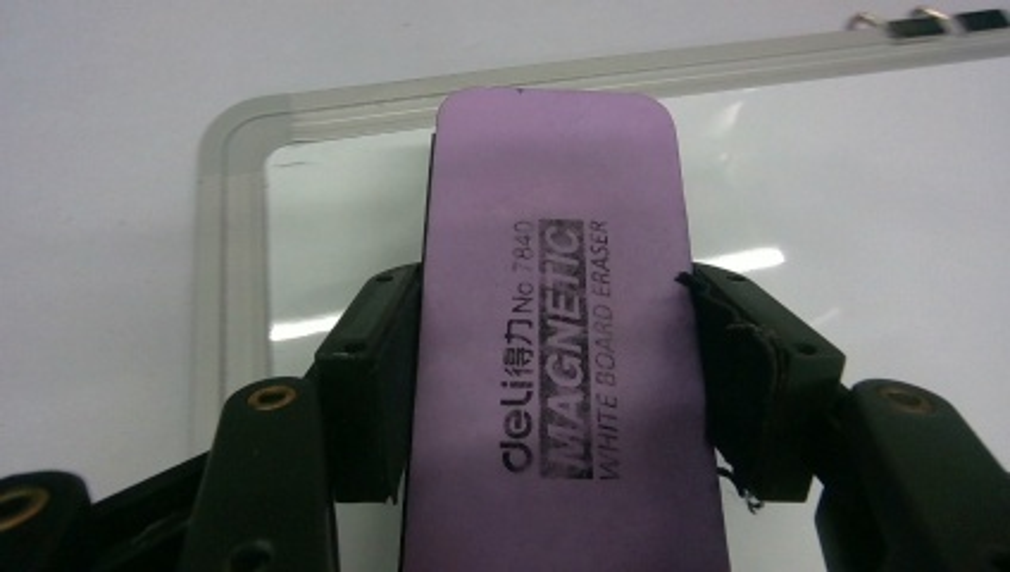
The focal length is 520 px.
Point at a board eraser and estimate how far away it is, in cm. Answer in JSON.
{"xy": [563, 482], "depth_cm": 7.5}
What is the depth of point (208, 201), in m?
0.14
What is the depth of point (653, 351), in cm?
8.3
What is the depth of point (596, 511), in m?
0.07
